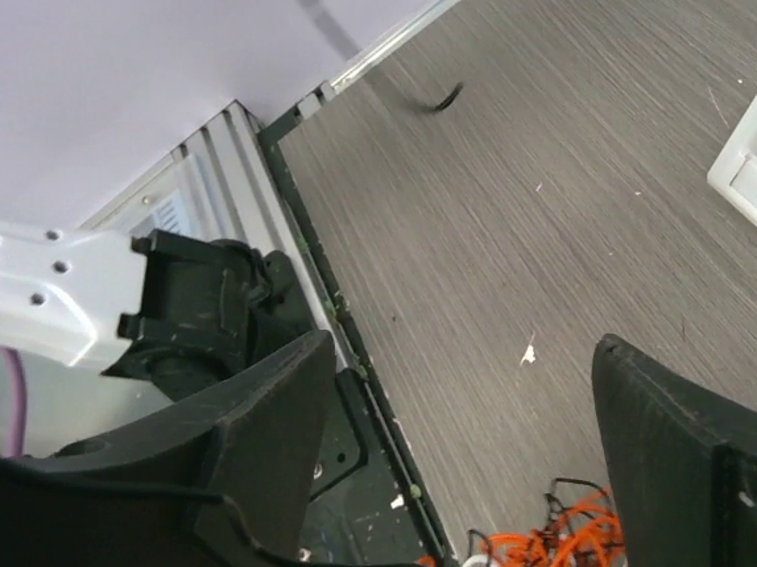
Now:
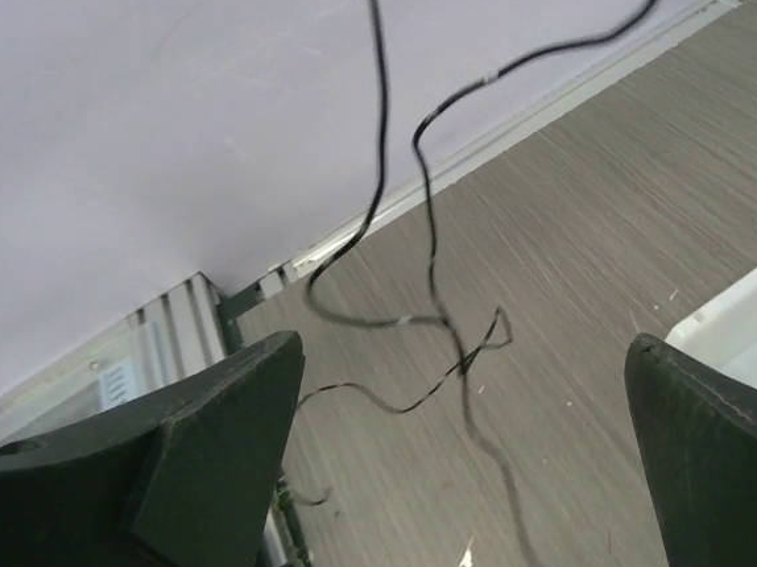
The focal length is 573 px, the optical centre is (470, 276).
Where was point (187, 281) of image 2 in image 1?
[224, 111]
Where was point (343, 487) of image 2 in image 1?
[398, 293]
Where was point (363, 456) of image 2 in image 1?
[416, 264]
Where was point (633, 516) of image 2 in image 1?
[710, 301]
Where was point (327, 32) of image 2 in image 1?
out of view
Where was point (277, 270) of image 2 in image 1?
[315, 92]
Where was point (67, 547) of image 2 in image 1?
on the gripper
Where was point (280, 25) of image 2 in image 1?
out of view
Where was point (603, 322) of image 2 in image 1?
[676, 103]
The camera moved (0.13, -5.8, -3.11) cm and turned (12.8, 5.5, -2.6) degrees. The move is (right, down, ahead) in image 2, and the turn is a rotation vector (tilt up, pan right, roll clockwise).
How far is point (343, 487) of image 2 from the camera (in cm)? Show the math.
Same point in image 1: (398, 293)
Lens distortion: small
Without the rotation = (398, 293) rotated by (-12.8, -5.5, 2.6) degrees = (334, 421)
Parallax in y = 421 - 487 = -66 px
Pixels from centre = 421 - 276 = 145 px
Depth = (focal length × move down - pixels from centre × move ahead) / parallax = (573 × (-5.8) - 145 × (-3.11)) / (-66) = (-3323.4 - (-450.95)) / (-66) = -2872.45 / (-66) = 43.5 cm
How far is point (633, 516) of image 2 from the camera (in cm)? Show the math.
Same point in image 1: (710, 301)
Lens distortion: small
Without the rotation = (710, 301) rotated by (-12.8, -5.5, 2.6) degrees = (651, 439)
Parallax in y = 439 - 516 = -77 px
Pixels from centre = 439 - 276 = 163 px
Depth = (focal length × move down - pixels from centre × move ahead) / parallax = (573 × (-5.8) - 163 × (-3.11)) / (-77) = (-3323.4 - (-506.93)) / (-77) = -2816.47 / (-77) = 36.6 cm
